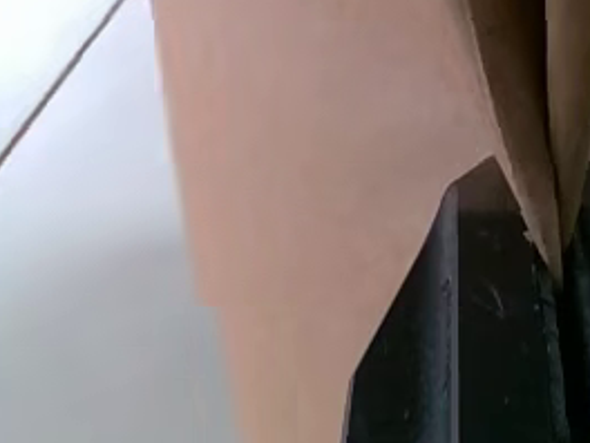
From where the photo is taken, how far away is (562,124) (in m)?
0.07

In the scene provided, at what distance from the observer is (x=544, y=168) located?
0.225 feet

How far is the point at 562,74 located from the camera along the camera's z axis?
2.55 inches

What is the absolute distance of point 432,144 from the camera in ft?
0.32

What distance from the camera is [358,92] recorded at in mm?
111
